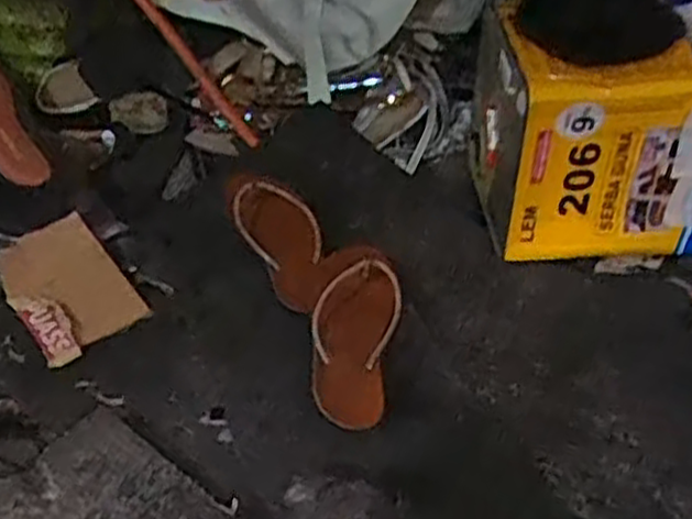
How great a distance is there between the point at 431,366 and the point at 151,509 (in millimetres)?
327

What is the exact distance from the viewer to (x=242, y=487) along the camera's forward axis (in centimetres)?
71.8

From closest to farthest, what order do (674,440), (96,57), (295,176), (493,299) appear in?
1. (674,440)
2. (493,299)
3. (295,176)
4. (96,57)

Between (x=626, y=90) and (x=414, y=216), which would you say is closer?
(x=626, y=90)

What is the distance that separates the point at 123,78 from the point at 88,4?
0.108 metres

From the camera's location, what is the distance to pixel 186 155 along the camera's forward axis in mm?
1096

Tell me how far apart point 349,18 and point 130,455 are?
0.693m

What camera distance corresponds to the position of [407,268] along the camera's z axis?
0.967 meters

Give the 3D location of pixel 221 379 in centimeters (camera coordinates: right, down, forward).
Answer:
(-12.3, 11.9, 82.7)

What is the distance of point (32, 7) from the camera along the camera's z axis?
1.074 meters

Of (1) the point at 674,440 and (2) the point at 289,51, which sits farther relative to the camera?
(2) the point at 289,51

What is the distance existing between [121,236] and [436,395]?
0.409 m

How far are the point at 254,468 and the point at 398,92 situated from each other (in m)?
0.557

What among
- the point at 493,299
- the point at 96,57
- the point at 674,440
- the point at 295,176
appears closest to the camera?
the point at 674,440

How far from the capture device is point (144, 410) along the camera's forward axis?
799 mm

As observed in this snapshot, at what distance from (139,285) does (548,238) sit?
46.0 cm

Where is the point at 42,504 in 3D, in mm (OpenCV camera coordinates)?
(-244, 196, 668)

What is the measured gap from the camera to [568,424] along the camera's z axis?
2.739ft

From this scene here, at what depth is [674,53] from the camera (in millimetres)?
863

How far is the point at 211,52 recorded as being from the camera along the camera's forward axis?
1141 mm

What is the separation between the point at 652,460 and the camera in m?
0.773

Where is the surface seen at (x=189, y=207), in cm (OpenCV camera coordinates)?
(-20.4, -6.8, 109.3)
